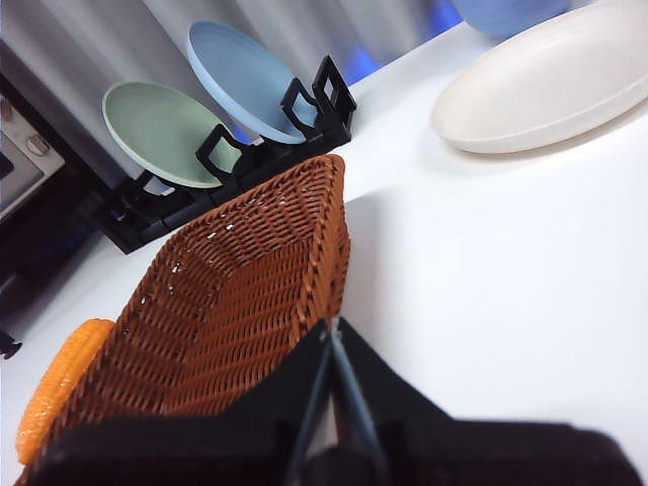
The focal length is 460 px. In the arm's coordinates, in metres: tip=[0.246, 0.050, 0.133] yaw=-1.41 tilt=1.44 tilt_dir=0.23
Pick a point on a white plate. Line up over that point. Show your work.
White plate: at (547, 82)
Going straight down, the gripper lands: below the image
Error right in the image: about 0.175 m
Error up in the image: about 0.321 m
Image right, in the arm's axes = (cos(yaw), sin(yaw)) = (cos(-1.41), sin(-1.41)) = (0.160, -0.987)
Image up, in the arm's axes = (-sin(yaw), cos(yaw)) = (0.987, 0.160)
Move = error right * image right + error up * image up = 0.175 * (0.160, -0.987) + 0.321 * (0.987, 0.160) = (0.345, -0.121) m
Goal = tip + move = (0.246, 0.050) + (0.345, -0.121) = (0.591, -0.071) m
Length of the move = sqrt(0.345^2 + (-0.121)^2) = 0.366 m
Lined up before moving (within 0.02 m)? 0.366 >= 0.02, so no
